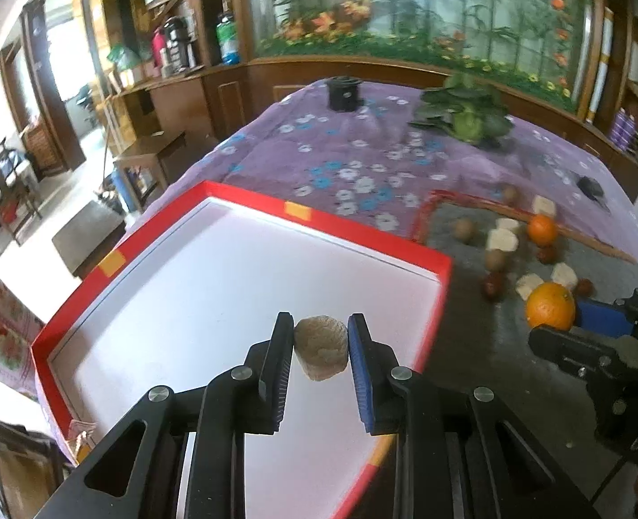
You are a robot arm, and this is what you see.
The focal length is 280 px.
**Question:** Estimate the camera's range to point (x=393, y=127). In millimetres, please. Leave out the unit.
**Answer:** 415

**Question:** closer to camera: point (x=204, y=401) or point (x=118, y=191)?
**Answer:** point (x=204, y=401)

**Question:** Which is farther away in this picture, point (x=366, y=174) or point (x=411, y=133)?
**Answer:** point (x=411, y=133)

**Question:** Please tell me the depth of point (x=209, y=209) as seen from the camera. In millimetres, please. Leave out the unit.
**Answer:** 282

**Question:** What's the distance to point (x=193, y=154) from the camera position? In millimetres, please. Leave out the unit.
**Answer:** 1210

